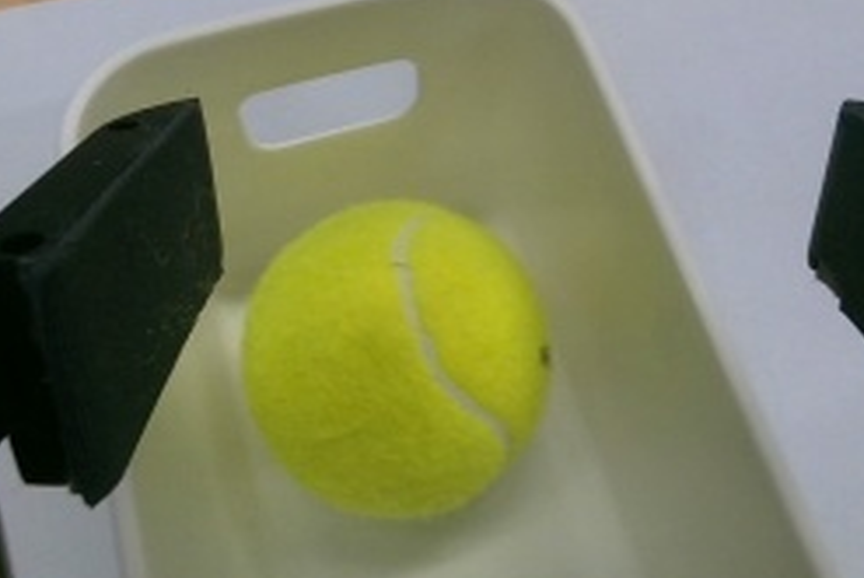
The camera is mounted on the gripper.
Can you tell how far the yellow-green tennis ball at (393, 338) is from the camera?
A: 6.7 cm B: 10.0 cm C: 14.9 cm
Answer: C
Width of the yellow-green tennis ball at (393, 338) please.
A: 0.7 cm B: 1.5 cm C: 6.8 cm D: 3.2 cm
Answer: C
